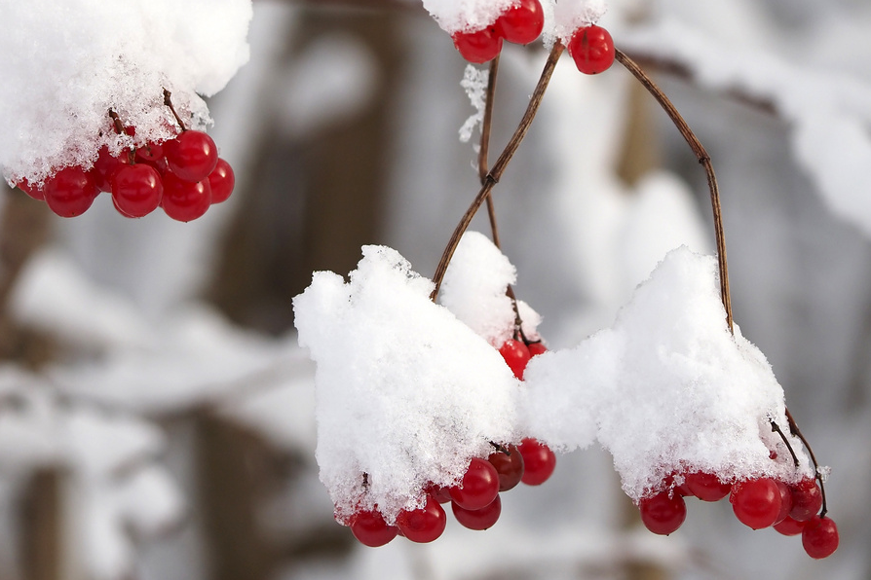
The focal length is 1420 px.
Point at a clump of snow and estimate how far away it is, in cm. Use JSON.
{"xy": [77, 28], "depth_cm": 24.0}
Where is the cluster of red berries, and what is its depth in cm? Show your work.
Pixel: (143, 179)
Edges: (23, 192), (232, 169)
Apparent size = √((232 - 23)² + (192 - 169)²) = 210 px
Physical size ≈ 3.8 cm
Depth = focal length × physical size / apparent size = 1420 × 3.8 / 210 = 25.7 cm
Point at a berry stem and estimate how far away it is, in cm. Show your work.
Pixel: (701, 161)
Edges: (620, 50), (734, 327)
Apparent size = √((734 - 620)² + (327 - 50)²) = 300 px
Physical size ≈ 5.0 cm
Depth = focal length × physical size / apparent size = 1420 × 5.0 / 300 = 23.7 cm
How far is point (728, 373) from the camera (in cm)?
24.2
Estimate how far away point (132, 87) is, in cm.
24.8
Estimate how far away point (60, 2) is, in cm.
24.0
